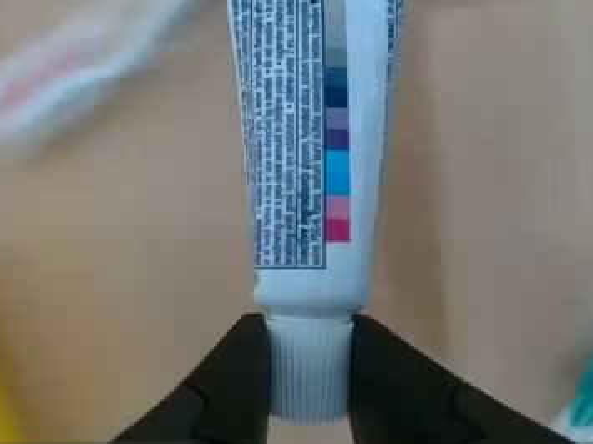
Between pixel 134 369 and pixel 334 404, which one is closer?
pixel 334 404

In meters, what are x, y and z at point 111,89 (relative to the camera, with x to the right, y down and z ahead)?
(-0.050, -0.036, 0.144)

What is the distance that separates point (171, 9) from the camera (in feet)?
0.466

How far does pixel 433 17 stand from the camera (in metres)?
0.137

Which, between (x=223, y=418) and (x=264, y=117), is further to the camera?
(x=264, y=117)

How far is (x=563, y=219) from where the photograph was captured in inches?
5.37

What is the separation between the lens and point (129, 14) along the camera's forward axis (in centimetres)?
14.3

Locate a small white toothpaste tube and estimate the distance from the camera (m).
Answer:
[316,131], 0.096 m

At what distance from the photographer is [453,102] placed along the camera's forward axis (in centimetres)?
13.8

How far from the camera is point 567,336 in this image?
137 millimetres

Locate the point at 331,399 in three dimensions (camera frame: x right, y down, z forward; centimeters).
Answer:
(0.6, 3.1, 9.4)

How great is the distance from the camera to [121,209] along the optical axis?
14.5 cm

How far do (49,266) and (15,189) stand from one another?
0.024m

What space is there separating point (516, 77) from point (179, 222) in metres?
0.092

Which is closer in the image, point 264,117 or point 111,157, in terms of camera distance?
point 264,117

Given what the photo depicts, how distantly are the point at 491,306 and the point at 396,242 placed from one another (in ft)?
0.093

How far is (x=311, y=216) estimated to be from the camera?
3.66 inches

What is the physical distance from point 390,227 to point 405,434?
0.249 ft
